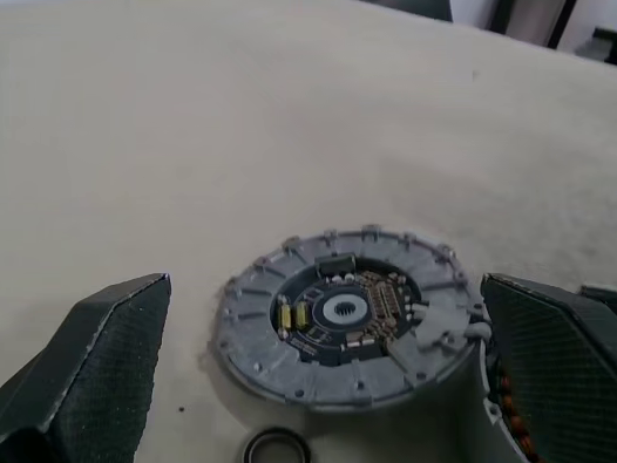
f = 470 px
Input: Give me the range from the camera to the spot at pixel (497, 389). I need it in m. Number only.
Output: 0.125
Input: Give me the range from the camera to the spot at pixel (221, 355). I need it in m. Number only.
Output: 0.156
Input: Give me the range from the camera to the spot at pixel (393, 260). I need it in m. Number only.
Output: 0.173
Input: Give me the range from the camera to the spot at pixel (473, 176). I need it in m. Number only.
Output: 0.268
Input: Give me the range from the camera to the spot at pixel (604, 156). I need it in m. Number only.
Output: 0.305
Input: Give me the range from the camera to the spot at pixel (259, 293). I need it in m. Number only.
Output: 0.162
